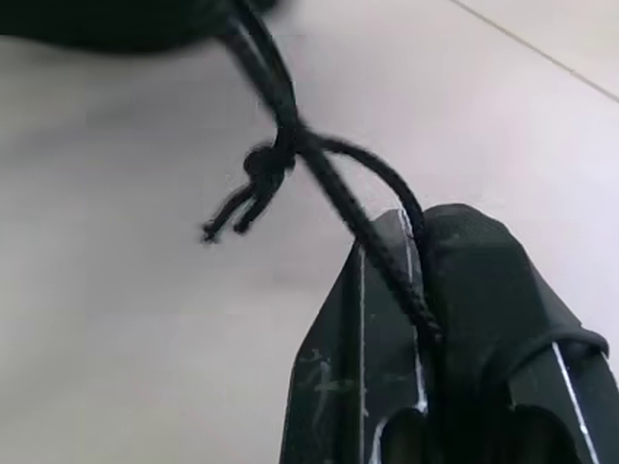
Along the camera's viewing axis, the point at (x=315, y=360) is 2.5 inches out.
In this image, the depth of the point at (x=583, y=101) is roughly 7.9 inches.
The direct distance between the point at (x=315, y=360) and the point at (x=583, y=101) works out to 7.1 inches.
The actual distance between the point at (x=613, y=93) and the point at (x=529, y=37) is close to 1.6 inches.
The range from the camera to the point at (x=408, y=282) is 2.7 inches.
The distance between the lens and the point at (x=472, y=12) is 9.1 inches.
The difference in camera distance, the point at (x=613, y=93) minus the point at (x=287, y=450), is 5.7 inches.
